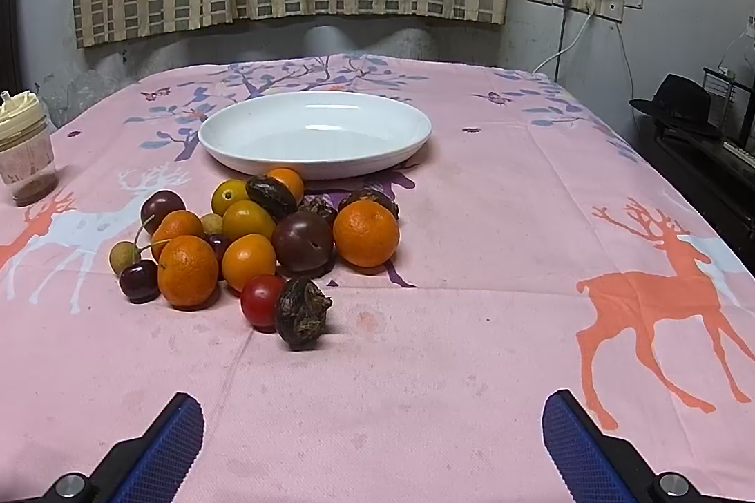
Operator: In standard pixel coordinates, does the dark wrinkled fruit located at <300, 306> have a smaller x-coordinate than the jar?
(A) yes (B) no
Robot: (B)
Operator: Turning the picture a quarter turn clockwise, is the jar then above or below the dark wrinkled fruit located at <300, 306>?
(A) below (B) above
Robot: (B)
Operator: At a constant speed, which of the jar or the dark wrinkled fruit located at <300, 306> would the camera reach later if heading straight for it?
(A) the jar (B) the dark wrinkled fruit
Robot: (A)
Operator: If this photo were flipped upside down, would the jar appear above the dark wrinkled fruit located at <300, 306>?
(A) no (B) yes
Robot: (A)
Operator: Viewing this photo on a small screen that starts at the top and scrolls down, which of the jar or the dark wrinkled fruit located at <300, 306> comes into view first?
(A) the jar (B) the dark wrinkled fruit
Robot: (A)
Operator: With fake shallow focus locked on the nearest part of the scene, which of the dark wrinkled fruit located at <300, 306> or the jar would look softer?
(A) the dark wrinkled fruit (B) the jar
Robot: (B)
